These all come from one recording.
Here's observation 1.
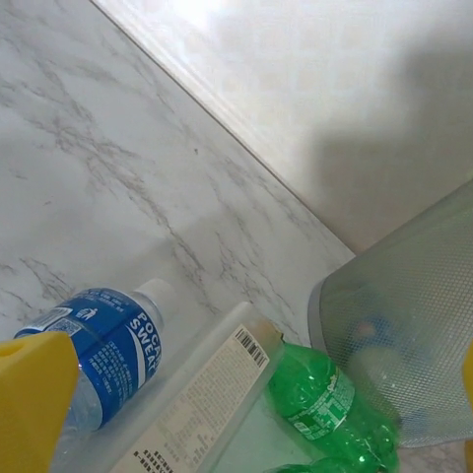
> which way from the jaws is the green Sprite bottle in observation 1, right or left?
Right
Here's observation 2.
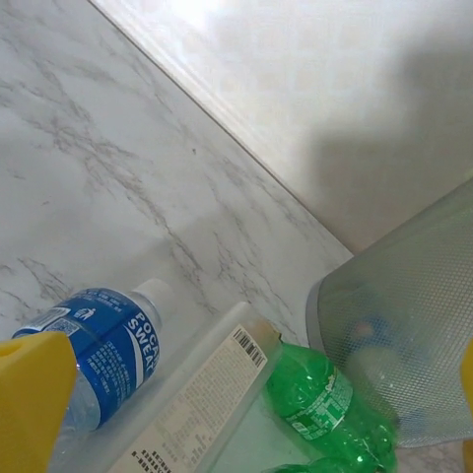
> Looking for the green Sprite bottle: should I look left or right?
Right
